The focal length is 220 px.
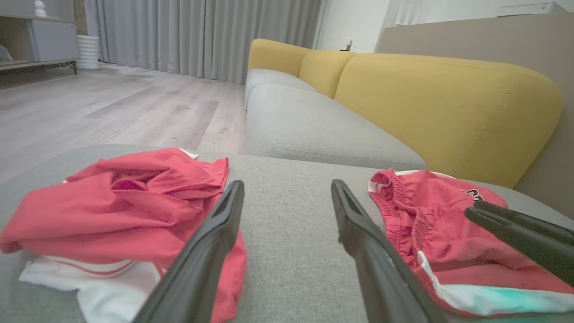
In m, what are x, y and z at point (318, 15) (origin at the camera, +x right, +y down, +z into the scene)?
(0.452, -2.288, 3.156)

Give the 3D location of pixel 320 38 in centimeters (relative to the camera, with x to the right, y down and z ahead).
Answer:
(46.0, -184.9, 300.7)

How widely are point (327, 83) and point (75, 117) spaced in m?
1.68

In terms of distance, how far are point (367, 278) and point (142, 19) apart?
154.35 inches

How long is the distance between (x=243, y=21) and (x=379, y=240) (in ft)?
12.13

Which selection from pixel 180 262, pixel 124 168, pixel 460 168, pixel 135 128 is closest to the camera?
pixel 180 262

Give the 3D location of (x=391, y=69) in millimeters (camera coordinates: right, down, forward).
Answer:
(499, -489, 1034)

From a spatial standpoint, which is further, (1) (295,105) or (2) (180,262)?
(1) (295,105)

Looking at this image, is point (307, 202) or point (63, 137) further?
point (63, 137)

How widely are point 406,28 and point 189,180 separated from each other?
68.95 inches

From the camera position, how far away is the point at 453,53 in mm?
1058

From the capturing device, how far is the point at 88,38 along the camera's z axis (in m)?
2.19

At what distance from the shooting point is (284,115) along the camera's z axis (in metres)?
0.79

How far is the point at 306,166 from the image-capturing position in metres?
0.41

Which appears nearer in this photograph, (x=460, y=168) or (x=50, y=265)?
(x=50, y=265)

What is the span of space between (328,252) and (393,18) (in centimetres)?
196.0

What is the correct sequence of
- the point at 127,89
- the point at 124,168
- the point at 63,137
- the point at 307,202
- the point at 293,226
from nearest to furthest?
the point at 124,168 → the point at 293,226 → the point at 307,202 → the point at 63,137 → the point at 127,89

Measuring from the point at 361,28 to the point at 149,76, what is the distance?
243.6 centimetres

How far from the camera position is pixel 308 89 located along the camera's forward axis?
1689 mm

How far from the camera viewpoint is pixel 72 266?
144 millimetres

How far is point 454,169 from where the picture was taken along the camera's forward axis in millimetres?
686

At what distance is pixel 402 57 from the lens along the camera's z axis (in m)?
1.03

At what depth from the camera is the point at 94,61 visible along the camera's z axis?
7.652 ft
